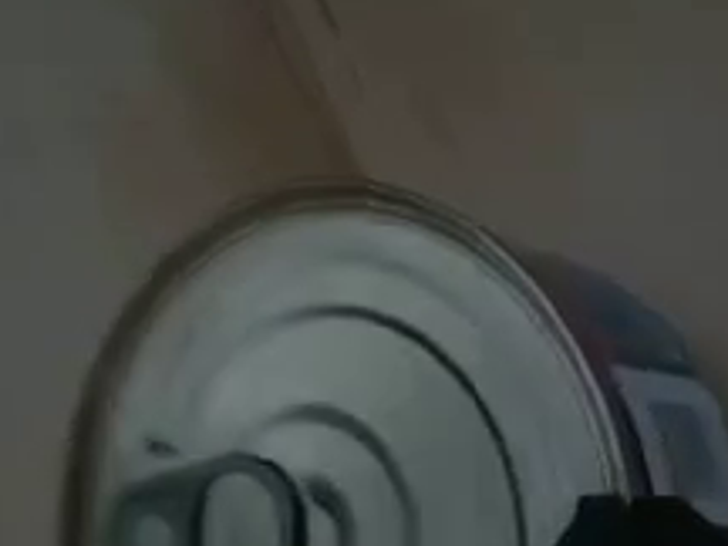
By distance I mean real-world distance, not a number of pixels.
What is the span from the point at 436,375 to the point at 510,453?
13mm

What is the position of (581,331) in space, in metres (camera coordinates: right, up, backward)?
(0.025, -0.007, -0.125)

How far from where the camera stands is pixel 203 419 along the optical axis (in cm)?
14.4

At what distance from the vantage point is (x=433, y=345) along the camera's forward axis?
13.1cm

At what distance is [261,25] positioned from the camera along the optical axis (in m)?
0.210

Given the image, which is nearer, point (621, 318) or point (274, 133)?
point (621, 318)

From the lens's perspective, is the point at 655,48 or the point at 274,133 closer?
the point at 655,48

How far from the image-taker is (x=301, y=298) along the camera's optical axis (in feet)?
0.459

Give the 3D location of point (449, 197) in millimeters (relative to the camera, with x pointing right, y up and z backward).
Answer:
(15, 13, -187)

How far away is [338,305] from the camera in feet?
0.451

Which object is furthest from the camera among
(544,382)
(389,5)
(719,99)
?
(389,5)

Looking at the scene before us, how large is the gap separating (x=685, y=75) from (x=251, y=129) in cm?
7.8

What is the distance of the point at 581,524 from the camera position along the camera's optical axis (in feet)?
0.306

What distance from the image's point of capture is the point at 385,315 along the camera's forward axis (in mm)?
134

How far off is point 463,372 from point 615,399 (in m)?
0.018

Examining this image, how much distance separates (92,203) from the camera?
21.6cm

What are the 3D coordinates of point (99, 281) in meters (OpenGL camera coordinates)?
(-0.047, -0.002, -0.211)

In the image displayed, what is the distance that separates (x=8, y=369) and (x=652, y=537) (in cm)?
15.4

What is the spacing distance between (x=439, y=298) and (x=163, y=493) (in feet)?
0.141

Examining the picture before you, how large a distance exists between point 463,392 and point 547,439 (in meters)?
0.012

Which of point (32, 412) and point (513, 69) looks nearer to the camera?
point (513, 69)

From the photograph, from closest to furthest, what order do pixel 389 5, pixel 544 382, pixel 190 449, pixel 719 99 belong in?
pixel 544 382 → pixel 190 449 → pixel 719 99 → pixel 389 5

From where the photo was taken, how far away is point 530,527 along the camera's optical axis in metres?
0.122
